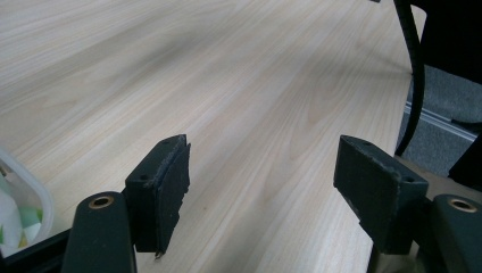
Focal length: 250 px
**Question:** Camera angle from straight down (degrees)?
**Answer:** 39°

